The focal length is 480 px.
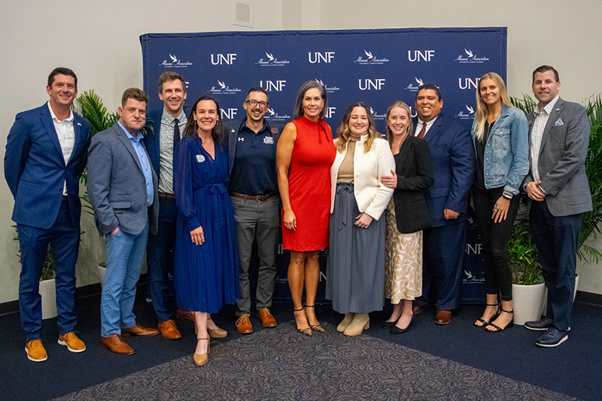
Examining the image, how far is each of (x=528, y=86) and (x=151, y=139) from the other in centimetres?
336

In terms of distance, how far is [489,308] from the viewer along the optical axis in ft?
11.9

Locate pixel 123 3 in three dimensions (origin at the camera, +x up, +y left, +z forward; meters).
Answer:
(1.87, 1.68, 4.57)

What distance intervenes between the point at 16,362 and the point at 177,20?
3.53 meters

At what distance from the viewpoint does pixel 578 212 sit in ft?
10.2

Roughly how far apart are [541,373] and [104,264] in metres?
3.37

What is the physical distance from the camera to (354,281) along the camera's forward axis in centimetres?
335

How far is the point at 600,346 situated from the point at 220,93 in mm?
3378

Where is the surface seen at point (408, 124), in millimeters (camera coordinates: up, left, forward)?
(540, -762, 3426)

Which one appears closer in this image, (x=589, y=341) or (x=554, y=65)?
(x=589, y=341)

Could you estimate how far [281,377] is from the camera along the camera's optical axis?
2742 mm

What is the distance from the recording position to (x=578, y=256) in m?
4.14

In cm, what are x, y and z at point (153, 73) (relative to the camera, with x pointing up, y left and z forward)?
(109, 126, 412)

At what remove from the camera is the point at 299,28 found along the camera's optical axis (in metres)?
6.03

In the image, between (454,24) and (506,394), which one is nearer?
(506,394)

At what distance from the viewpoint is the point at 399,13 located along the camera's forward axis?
526 cm

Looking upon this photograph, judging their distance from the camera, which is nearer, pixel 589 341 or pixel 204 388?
pixel 204 388

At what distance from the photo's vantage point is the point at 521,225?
143 inches

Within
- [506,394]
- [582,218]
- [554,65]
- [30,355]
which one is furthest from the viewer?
[554,65]

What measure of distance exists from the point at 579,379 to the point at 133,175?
2.87m

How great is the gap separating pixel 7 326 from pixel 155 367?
1.52 metres

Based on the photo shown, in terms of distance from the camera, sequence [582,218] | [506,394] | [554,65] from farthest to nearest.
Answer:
[554,65]
[582,218]
[506,394]

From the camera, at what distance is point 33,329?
3.09 meters
